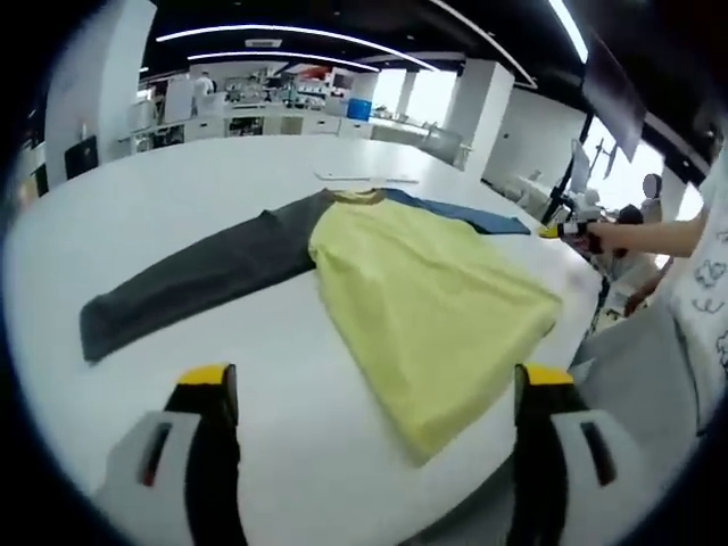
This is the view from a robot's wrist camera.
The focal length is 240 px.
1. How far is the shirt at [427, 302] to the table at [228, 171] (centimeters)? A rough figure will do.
53
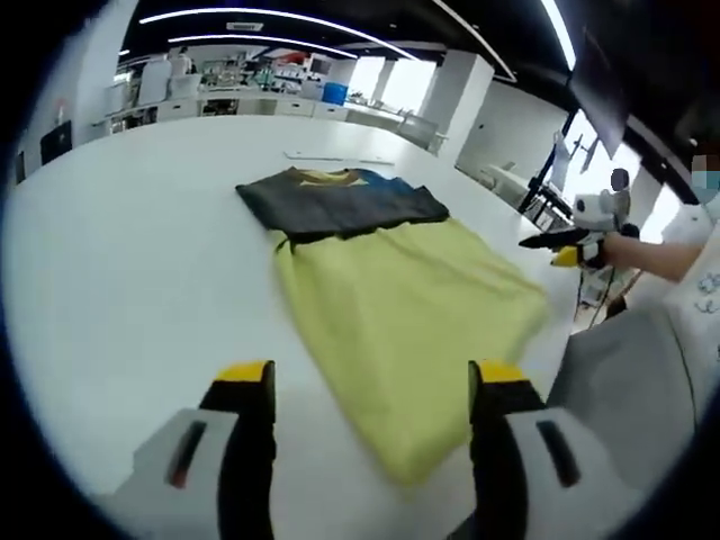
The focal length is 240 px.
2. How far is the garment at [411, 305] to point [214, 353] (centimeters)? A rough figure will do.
17
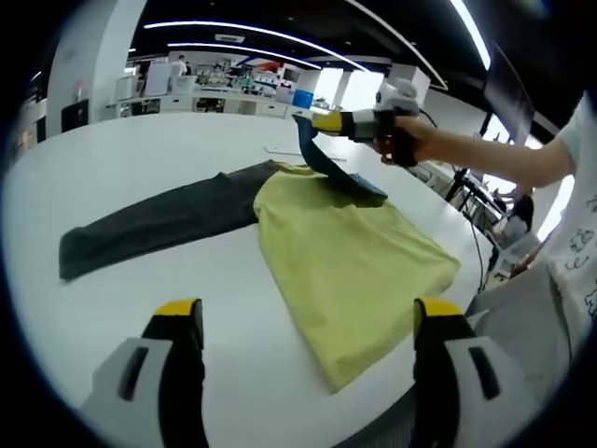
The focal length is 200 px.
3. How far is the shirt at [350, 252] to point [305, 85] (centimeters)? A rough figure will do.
784
